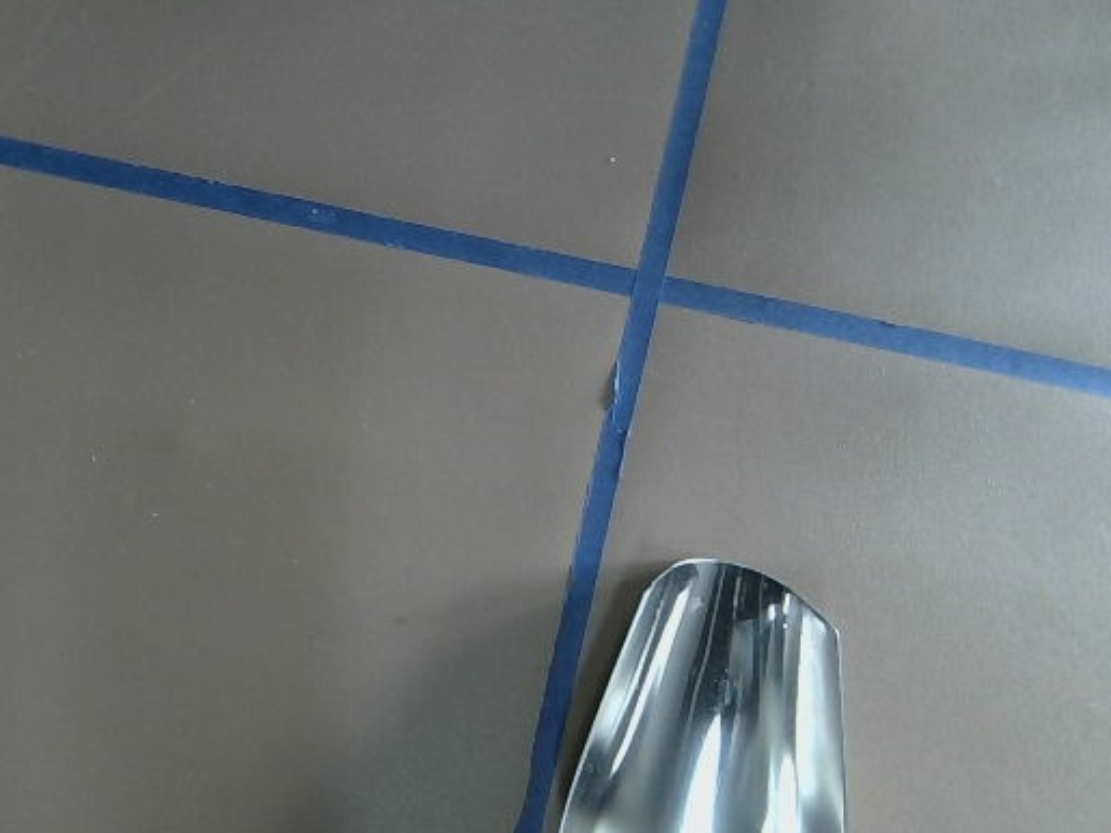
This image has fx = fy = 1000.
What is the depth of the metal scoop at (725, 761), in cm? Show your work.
True size ≈ 9.3 cm
Endpoints: (581, 761), (842, 761)
Apparent size = 842 - 581 = 261 px
Distance from the camera = focal length × true size / apparent size = 1000 × 9.3 / 261 = 35.6 cm
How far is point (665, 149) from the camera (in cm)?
35.6
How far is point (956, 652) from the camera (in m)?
0.37
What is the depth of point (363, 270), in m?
0.36
